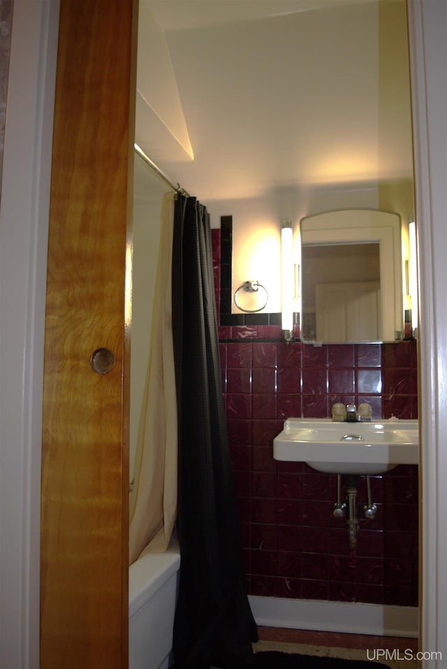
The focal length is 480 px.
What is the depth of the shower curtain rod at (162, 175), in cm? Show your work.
Edge pixels: (134, 146), (186, 196)
Real span ≈ 29.7 cm
Span in pixels = √((186 - 134)² + (196 - 146)²) = 72 px
Distance = focal length × real span / span in pixels = 480 × 29.7 / 72 = 198.0 cm
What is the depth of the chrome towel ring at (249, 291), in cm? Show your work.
Edge pixels: (233, 296), (268, 296)
Real span ≈ 17.2 cm
Span in pixels = 268 - 233 = 35 px
Distance = focal length × real span / span in pixels = 480 × 17.2 / 35 = 235.9 cm
